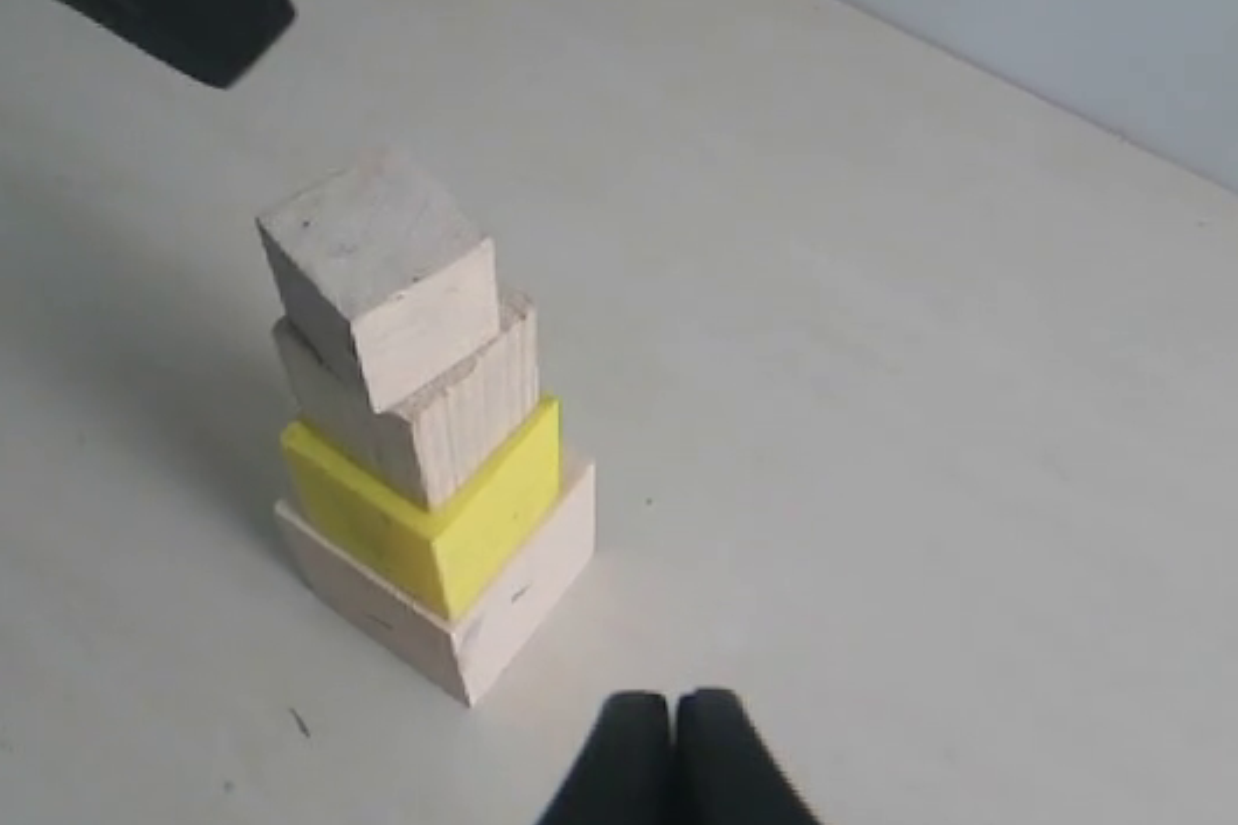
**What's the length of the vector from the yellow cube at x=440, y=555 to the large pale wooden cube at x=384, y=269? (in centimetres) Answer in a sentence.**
The direct distance between the yellow cube at x=440, y=555 and the large pale wooden cube at x=384, y=269 works out to 10.3 centimetres.

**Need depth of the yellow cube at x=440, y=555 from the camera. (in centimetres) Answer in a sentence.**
In camera coordinates, the yellow cube at x=440, y=555 has a depth of 33.7 centimetres.

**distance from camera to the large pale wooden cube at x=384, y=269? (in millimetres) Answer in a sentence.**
Seen from the camera, the large pale wooden cube at x=384, y=269 lies at a depth of 263 millimetres.

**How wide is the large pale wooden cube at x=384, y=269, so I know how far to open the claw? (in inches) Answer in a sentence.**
To grasp the large pale wooden cube at x=384, y=269, the gripper must open about 2.0 inches.

